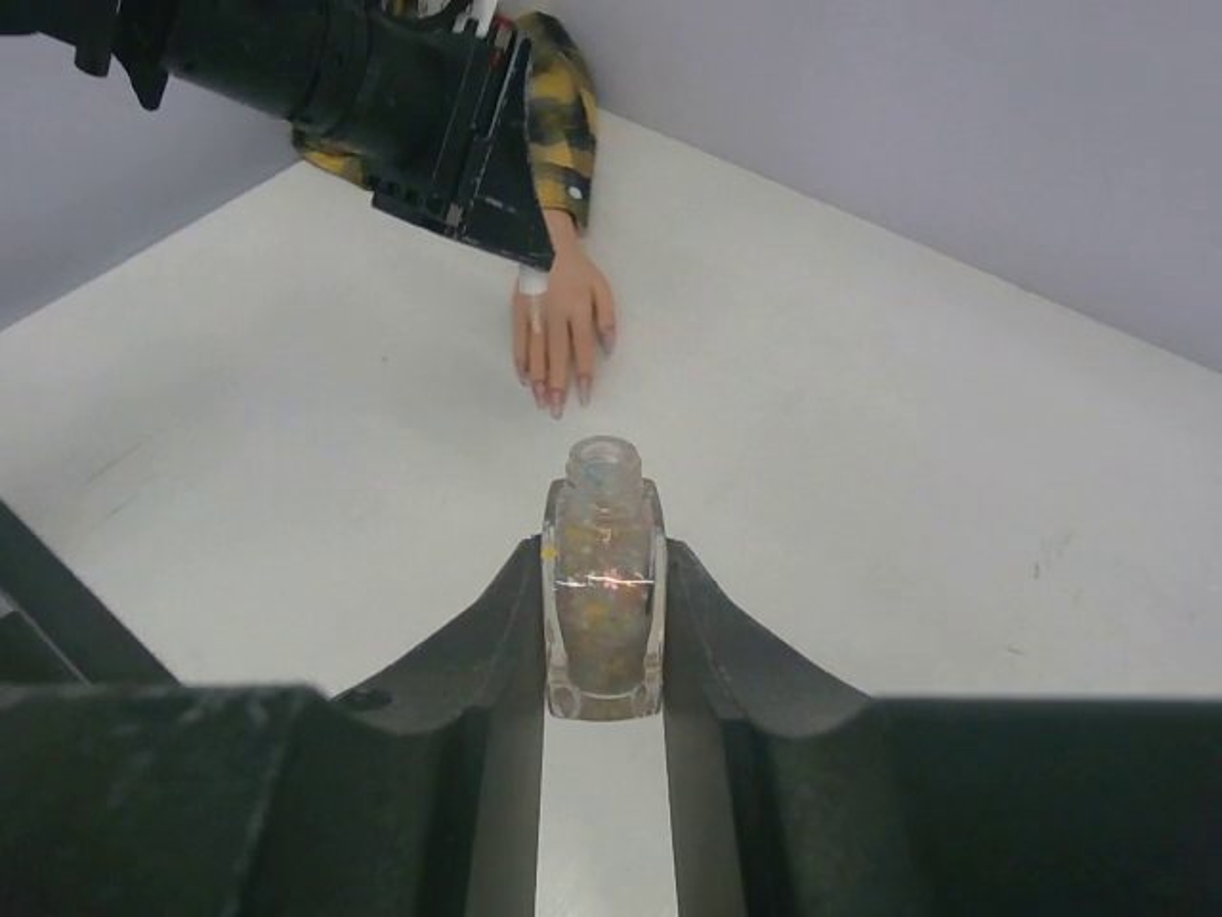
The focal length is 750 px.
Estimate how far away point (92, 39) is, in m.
0.25
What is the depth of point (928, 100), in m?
0.64
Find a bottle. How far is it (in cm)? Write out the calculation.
Location: (604, 539)
Endpoints: (604, 438), (604, 719)
Apparent span = 719 - 438 = 281 px
Actual span: about 4.7 cm
Depth = focal length * actual span / apparent span = 750 * 4.7 / 281 = 12.5 cm
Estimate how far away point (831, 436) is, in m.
0.59
